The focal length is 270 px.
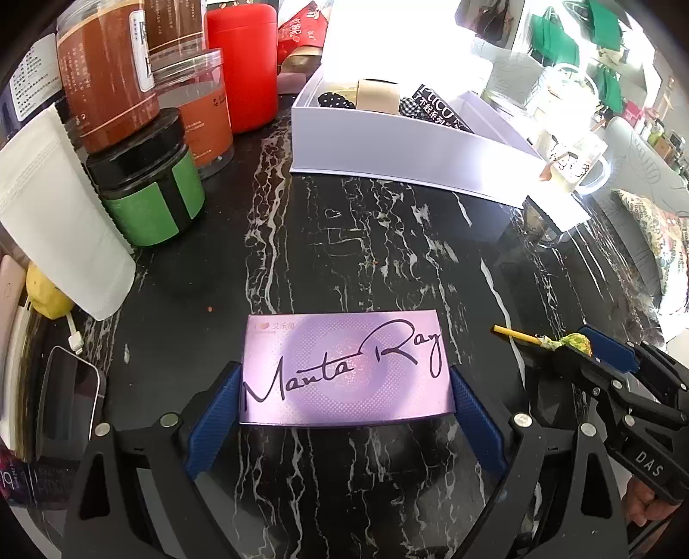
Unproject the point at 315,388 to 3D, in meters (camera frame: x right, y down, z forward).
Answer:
(-0.011, 0.038, 0.099)

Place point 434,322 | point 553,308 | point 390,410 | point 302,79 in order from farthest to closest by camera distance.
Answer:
1. point 302,79
2. point 553,308
3. point 434,322
4. point 390,410

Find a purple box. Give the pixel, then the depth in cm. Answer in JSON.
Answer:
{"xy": [346, 372], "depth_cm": 10.3}

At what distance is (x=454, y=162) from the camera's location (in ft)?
0.592

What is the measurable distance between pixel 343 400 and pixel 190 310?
0.097 meters

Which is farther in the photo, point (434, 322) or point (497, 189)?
point (497, 189)

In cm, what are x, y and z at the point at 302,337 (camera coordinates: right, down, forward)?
(-1.7, 2.0, 11.0)

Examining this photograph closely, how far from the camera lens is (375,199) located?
188mm

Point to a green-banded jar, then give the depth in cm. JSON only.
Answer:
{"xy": [146, 198], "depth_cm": 11.7}

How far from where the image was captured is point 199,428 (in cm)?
6.6

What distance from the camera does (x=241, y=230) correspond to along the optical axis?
0.163 m

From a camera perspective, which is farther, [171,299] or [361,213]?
[361,213]

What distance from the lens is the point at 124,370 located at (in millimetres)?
106

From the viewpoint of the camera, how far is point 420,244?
16.8cm

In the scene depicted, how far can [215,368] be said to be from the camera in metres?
0.116

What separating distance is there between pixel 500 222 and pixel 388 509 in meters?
0.220

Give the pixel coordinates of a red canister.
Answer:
[243,64]

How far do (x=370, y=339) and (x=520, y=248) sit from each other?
160mm

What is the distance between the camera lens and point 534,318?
0.145 meters

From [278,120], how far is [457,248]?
249 millimetres
